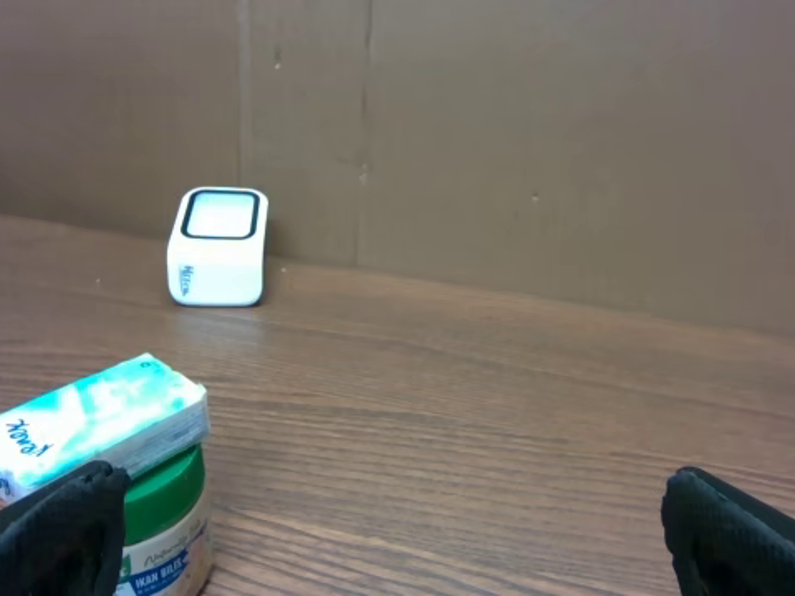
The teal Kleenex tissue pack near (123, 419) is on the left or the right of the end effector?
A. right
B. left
B. left
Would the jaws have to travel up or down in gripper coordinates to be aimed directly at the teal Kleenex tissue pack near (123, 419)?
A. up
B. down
B. down
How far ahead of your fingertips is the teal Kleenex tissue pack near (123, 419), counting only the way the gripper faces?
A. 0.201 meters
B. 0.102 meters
B. 0.102 meters
